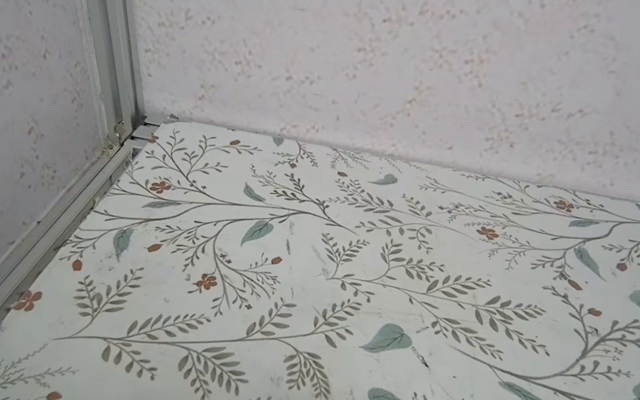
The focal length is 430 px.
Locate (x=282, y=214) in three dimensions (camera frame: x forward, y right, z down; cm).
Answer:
(33.7, -3.1, 1.2)

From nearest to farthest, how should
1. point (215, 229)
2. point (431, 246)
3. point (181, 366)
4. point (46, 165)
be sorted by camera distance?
point (181, 366)
point (215, 229)
point (431, 246)
point (46, 165)

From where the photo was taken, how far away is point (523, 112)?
445mm

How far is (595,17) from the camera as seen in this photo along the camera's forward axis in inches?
15.90

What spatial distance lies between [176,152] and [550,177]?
36.4 centimetres

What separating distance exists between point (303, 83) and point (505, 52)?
17.8 centimetres

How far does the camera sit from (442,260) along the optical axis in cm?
32.4

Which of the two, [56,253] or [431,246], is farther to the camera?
[431,246]

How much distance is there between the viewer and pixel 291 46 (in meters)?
0.431

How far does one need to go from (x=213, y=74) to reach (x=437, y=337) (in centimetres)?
32.2

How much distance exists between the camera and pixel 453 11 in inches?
16.06

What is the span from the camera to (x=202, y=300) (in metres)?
0.258

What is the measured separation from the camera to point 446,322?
0.277m

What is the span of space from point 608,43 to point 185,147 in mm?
365

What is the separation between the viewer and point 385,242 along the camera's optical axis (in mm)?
330

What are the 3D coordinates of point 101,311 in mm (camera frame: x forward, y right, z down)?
(238, -129, 62)

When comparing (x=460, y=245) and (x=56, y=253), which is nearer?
(x=56, y=253)

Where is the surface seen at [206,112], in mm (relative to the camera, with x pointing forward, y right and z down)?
(470, -124, -85)

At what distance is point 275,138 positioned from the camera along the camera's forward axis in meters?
0.430

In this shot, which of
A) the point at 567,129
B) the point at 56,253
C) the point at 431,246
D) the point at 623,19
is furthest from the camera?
the point at 567,129

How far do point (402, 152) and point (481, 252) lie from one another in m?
0.160

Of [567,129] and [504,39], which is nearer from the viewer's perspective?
[504,39]

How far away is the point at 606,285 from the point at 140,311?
12.54 inches
